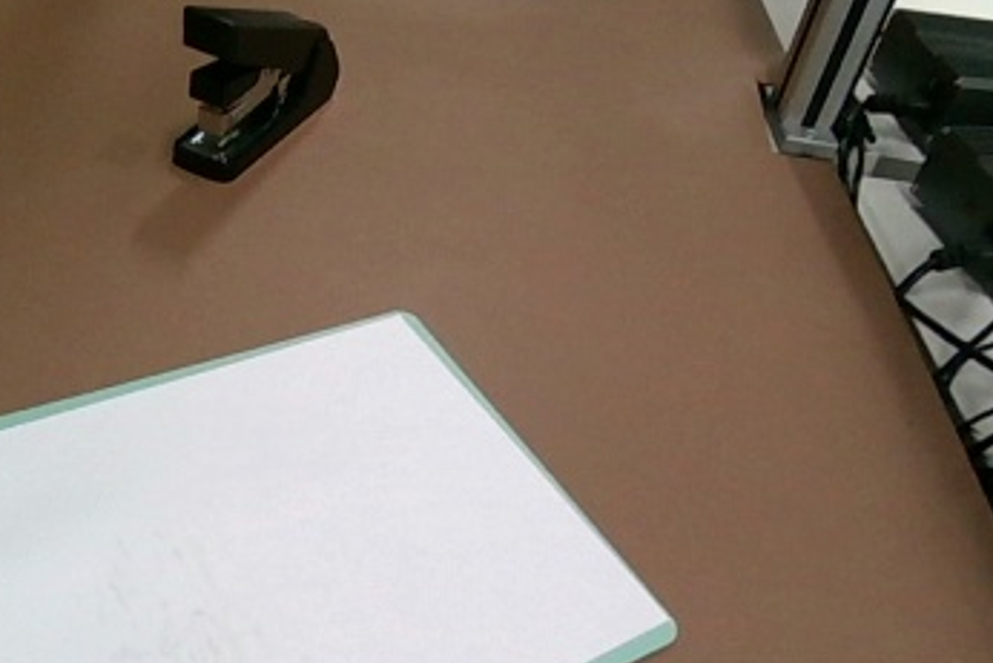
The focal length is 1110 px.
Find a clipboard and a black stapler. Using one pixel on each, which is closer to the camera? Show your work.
Clipboard: at (133, 604), depth ~ 41.4 cm
Black stapler: at (274, 70), depth ~ 63.1 cm
Compare the depths: 41.4 < 63.1
Closer to the camera: clipboard
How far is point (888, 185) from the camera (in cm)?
77.7
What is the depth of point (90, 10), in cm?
73.0
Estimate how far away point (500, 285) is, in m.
0.600
